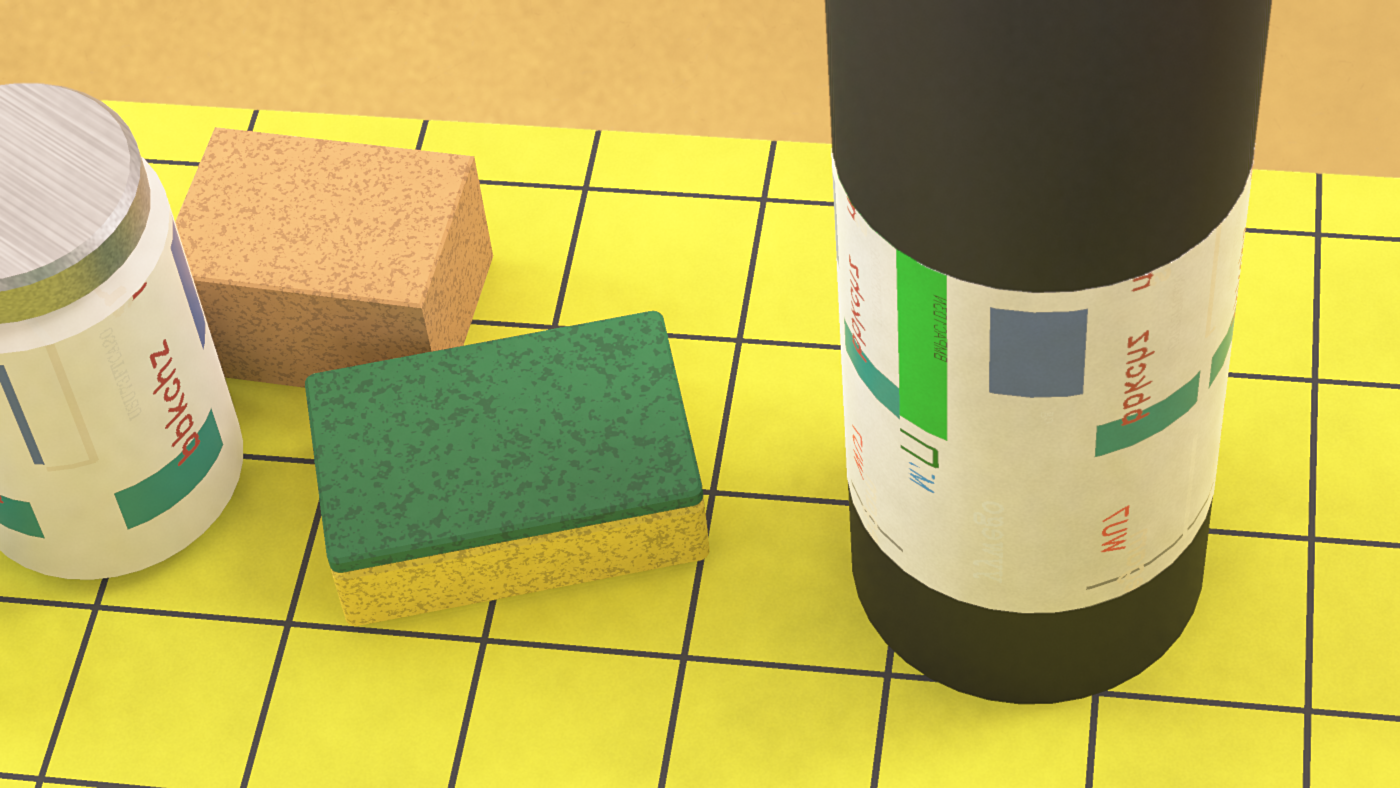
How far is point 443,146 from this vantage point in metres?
0.83

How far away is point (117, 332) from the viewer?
0.68 metres

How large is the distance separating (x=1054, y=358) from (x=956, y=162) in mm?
59

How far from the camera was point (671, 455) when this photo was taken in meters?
0.72

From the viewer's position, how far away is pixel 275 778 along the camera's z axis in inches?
27.80

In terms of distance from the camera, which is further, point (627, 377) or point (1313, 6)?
point (1313, 6)

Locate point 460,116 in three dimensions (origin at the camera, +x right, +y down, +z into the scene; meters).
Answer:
(-0.160, -0.186, 1.953)

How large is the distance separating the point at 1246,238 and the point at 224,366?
0.28 meters

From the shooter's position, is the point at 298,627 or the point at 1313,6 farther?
the point at 1313,6

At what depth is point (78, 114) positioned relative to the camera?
684mm

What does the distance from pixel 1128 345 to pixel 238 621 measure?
25.4 cm

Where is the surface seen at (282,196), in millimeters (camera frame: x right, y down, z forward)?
(-110, -52, 766)

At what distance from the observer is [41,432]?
2.266 feet

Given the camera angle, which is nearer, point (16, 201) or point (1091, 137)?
point (1091, 137)

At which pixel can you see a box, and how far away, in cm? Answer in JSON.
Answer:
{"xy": [331, 252], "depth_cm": 75.3}

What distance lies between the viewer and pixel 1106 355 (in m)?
0.60

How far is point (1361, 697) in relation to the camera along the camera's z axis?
699 millimetres

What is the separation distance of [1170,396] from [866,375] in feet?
0.22
